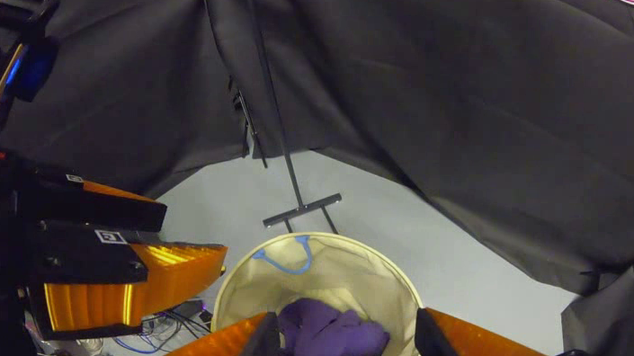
What's the camera's distance to the spot at [504, 253]? Roughly is fine. Write numbers in words.

Eighty-three centimetres

Please tell me the depth of the spot at [493, 247] as seen from the camera. Roughly is fine. Write numbers in words.

Eighty-five centimetres

What is the Euclidean distance between the spot at [493, 247] and the spot at [254, 217]? Roughly is fine. Write numbers in words.

Ninety centimetres

Depth-wise, how much farther is the spot at [180, 205] than the spot at [305, 4]? Roughly is fine. Write numbers in words.

Sixty-three centimetres

How far away from the viewer does the spot at [540, 22] sit? Roughly is fine. Write numbers in words.

Thirty-three centimetres

Which one is farther, camera-wise: the spot at [500, 195] or the spot at [254, 217]?

The spot at [254, 217]

